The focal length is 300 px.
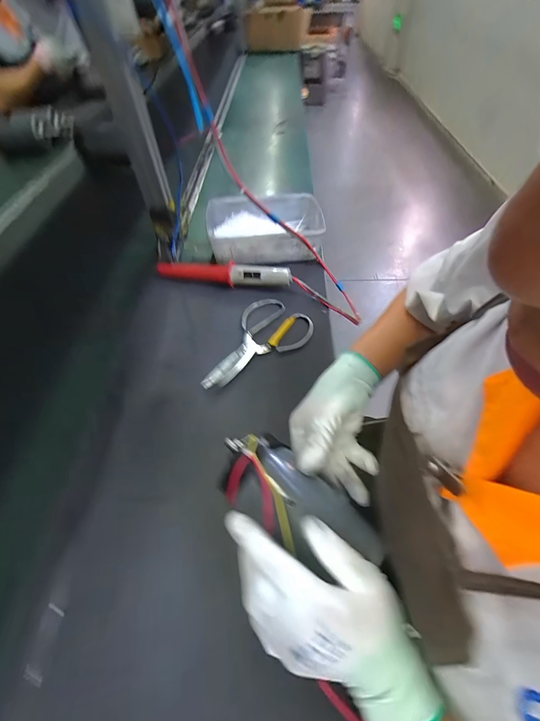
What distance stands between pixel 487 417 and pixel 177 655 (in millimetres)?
340

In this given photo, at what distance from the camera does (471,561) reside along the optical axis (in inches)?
6.83

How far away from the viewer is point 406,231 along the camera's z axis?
6.814ft

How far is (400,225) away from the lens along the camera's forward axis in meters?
2.207

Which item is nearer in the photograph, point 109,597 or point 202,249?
point 109,597

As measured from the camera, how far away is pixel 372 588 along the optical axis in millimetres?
218

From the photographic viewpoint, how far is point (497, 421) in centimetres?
17.6

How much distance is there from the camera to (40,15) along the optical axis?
1.303 meters

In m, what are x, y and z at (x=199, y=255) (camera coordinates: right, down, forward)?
(-0.147, -0.224, 0.632)

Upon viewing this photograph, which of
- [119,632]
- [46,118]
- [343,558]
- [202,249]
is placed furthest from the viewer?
[46,118]

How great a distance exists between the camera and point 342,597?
21.4 cm

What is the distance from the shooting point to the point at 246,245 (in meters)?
0.551

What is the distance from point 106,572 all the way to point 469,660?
0.317 m

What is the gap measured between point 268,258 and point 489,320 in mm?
445

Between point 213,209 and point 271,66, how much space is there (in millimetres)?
2281

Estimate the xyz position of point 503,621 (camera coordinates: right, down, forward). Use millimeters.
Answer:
(114, 126, 144)

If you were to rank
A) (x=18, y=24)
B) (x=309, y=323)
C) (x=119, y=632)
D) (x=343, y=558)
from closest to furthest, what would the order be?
(x=343, y=558)
(x=119, y=632)
(x=309, y=323)
(x=18, y=24)

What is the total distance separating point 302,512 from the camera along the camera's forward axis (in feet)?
0.877

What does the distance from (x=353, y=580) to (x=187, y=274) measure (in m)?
0.521

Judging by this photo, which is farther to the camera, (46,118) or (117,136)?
(46,118)

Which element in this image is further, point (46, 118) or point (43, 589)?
point (46, 118)

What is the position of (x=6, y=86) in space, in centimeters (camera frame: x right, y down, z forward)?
(-120.3, -125.8, 137.7)

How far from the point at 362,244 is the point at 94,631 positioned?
7.649 feet
